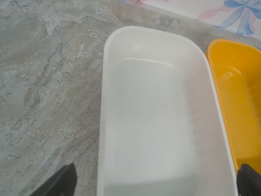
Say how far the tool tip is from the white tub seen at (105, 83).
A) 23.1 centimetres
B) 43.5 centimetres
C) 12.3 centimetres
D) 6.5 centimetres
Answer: C
